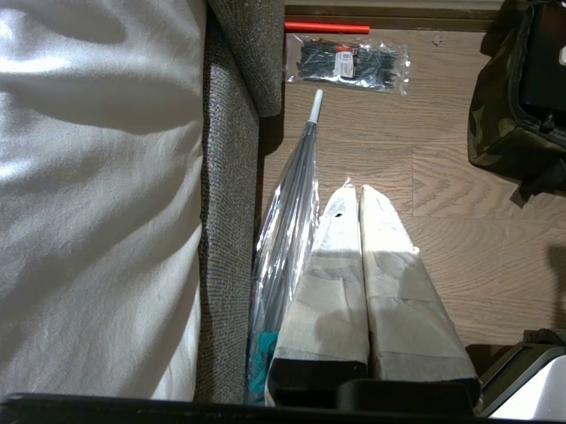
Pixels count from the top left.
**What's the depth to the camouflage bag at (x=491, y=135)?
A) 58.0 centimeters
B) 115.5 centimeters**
A

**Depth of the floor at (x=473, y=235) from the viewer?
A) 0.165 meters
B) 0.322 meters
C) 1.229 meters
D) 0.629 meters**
D

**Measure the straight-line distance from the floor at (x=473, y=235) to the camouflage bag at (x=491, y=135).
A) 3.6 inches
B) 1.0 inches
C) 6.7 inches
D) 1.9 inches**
C

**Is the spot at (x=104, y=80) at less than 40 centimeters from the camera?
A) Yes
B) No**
A

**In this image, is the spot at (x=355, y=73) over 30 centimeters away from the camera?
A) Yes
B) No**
A

